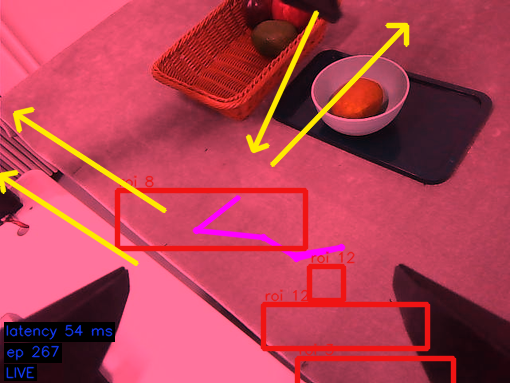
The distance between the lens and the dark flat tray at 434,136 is 45.9 centimeters.
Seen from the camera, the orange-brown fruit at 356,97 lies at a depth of 45.8 centimeters.
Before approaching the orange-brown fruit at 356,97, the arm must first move 12.1 centimeters to the right and 1.6 centimeters up.
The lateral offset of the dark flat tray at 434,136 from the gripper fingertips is 22.0 centimeters to the right.
